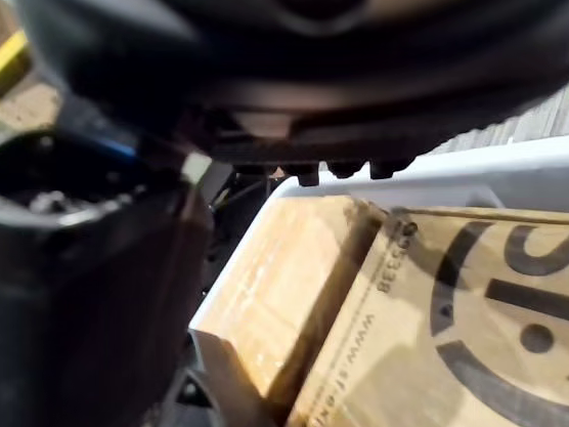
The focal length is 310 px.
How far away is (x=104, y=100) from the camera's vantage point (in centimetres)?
5.3

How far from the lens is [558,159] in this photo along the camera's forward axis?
141 millimetres

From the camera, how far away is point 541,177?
0.477 feet

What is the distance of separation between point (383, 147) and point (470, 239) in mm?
100

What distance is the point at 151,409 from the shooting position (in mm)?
67

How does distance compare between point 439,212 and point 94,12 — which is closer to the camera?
point 94,12

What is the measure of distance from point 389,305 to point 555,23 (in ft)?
0.423

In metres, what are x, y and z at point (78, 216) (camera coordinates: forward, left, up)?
(0.046, 0.030, -0.001)

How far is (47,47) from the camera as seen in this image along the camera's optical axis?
0.157 feet

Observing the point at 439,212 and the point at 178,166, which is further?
the point at 439,212

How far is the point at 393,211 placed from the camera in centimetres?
18.2

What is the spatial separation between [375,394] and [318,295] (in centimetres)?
6.1

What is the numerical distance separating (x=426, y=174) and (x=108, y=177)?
19.0 centimetres

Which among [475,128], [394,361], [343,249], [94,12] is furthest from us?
[343,249]

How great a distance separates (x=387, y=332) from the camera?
0.142 meters

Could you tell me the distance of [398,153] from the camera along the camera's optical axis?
0.243 feet

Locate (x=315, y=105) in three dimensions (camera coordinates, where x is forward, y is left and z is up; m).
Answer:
(0.055, -0.006, 0.019)

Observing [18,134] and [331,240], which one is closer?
[18,134]

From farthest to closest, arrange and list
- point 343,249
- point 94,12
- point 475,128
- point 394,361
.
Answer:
point 343,249 > point 394,361 > point 475,128 > point 94,12

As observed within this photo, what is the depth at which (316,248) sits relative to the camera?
20.8 centimetres

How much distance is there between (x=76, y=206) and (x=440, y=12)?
0.059 m

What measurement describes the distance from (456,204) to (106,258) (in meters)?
0.184

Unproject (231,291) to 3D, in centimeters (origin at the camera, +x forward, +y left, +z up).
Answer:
(28.0, 4.8, -7.2)
